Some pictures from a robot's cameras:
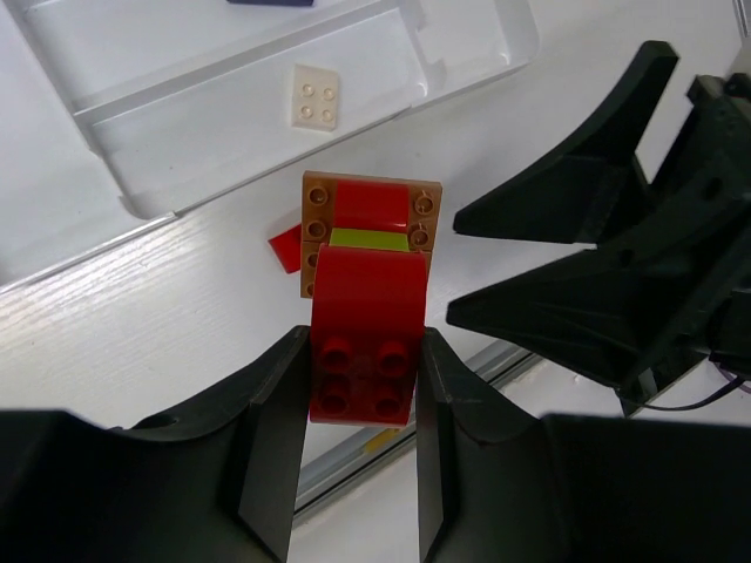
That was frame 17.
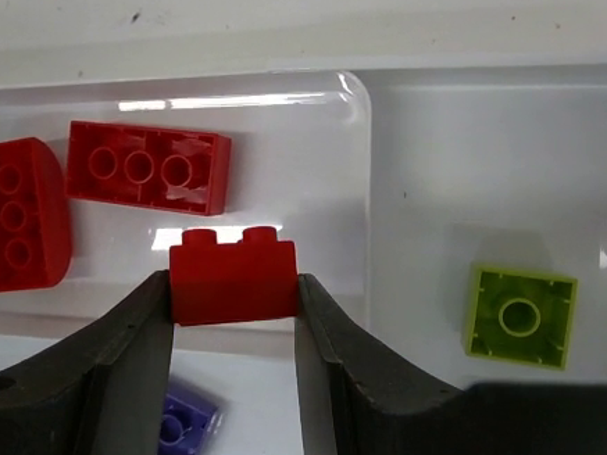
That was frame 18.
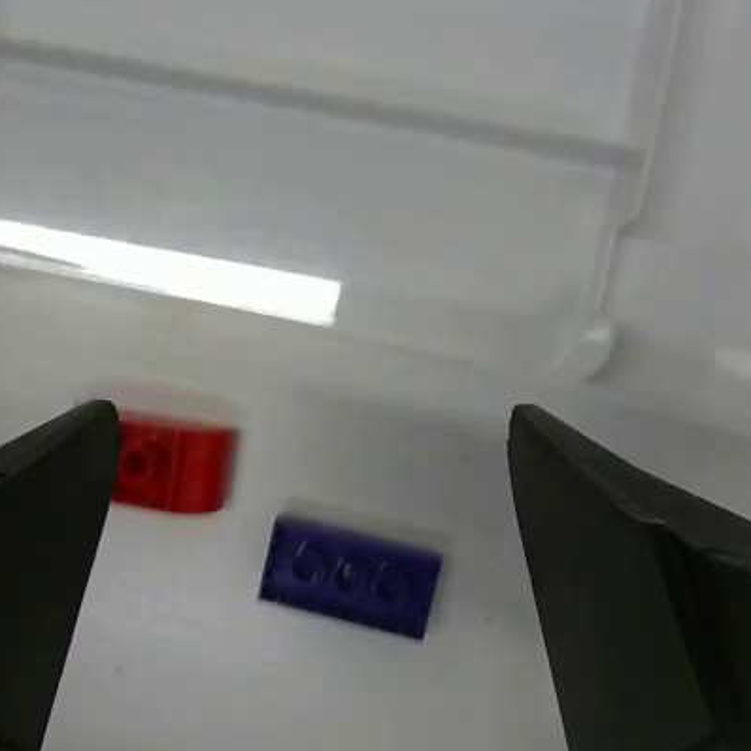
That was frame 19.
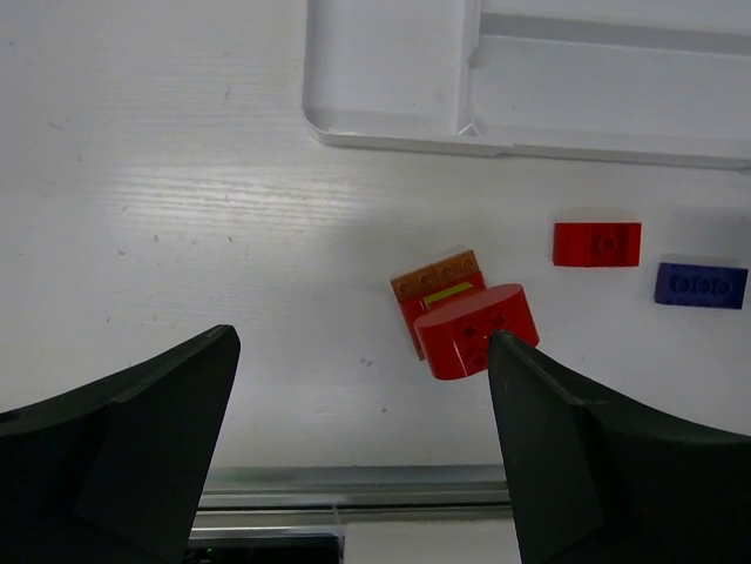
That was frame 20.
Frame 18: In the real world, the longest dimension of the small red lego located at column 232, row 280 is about 3.2 centimeters.
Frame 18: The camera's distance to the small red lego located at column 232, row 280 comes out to 13.9 centimeters.
